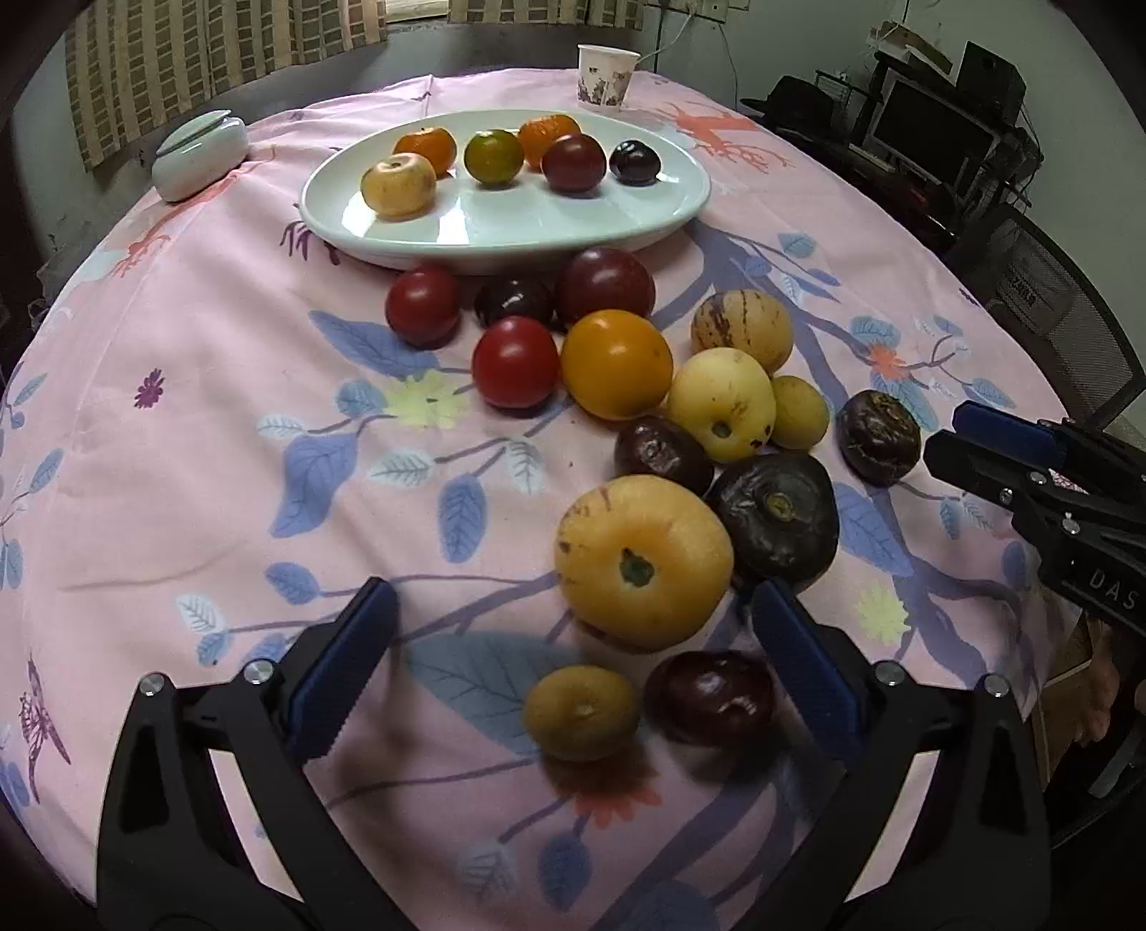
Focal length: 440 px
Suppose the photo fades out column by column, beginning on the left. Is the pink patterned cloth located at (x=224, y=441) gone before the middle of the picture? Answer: yes
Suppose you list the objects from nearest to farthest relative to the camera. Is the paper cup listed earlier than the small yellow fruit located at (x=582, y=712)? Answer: no
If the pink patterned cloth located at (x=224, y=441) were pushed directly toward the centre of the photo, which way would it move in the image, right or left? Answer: right
